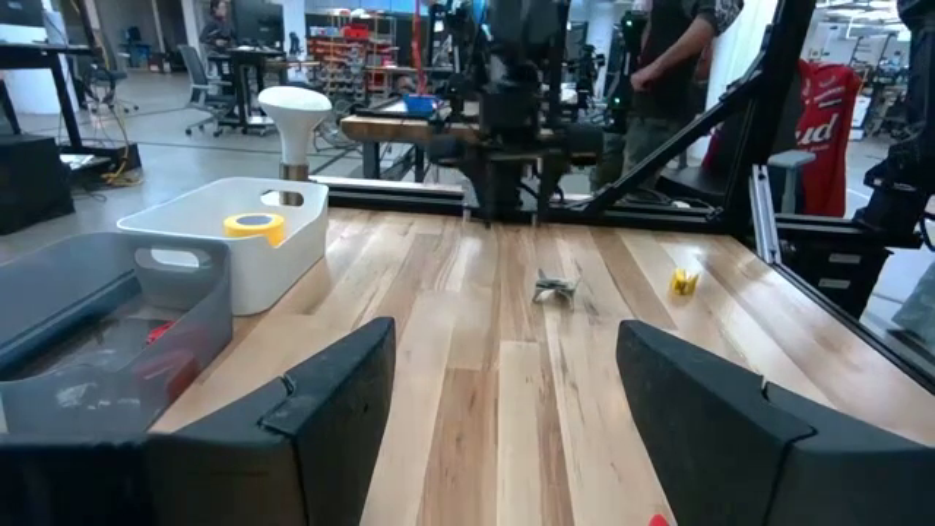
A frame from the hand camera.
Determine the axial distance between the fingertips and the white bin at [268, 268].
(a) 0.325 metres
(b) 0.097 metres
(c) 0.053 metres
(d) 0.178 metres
a

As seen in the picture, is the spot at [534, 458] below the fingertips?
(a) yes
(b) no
a

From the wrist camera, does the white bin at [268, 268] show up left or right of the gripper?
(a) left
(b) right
a

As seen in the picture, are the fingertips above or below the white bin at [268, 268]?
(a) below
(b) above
a

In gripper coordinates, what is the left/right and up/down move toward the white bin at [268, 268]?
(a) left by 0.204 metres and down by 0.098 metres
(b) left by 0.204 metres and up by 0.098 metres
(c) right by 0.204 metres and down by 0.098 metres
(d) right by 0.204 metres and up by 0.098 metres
a

